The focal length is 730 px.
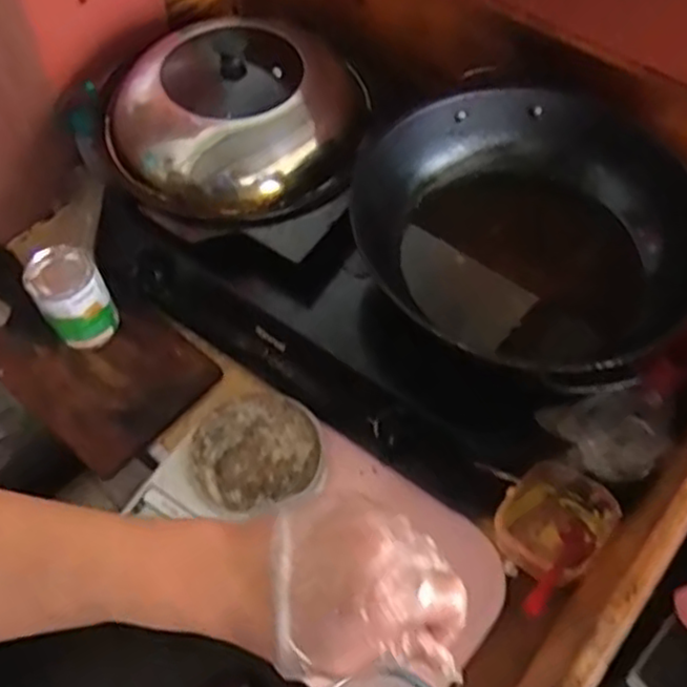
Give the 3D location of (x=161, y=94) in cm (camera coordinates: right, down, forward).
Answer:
(-20.3, -27.8, 81.2)

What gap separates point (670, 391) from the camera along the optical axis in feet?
2.276

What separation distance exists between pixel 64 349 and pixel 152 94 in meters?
0.310

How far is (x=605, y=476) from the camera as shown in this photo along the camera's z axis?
0.676m

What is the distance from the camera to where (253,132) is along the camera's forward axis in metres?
0.797

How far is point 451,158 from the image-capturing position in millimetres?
739

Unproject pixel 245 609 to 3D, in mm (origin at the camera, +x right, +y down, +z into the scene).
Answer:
(-48, 131, 358)

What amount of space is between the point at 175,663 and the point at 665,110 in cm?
116.1

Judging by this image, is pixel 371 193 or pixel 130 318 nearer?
pixel 371 193

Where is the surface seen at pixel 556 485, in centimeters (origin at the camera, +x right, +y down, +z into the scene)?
(21.5, 14.4, 73.4)

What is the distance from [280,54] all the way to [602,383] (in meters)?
0.481

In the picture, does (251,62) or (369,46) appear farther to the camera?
(369,46)

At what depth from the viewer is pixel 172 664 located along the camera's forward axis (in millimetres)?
1296

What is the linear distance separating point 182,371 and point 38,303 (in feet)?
0.548

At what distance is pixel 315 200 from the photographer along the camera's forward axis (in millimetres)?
793

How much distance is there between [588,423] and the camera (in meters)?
0.697

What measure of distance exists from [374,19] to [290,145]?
0.239 metres

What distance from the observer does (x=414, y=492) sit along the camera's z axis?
2.553ft

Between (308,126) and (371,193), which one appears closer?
(371,193)

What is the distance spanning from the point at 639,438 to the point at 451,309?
0.215m

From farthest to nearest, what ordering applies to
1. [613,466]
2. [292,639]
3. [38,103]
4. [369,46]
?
[369,46], [38,103], [613,466], [292,639]

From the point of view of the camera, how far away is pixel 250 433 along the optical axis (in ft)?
2.512

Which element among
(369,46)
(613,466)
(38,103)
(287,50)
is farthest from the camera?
(369,46)
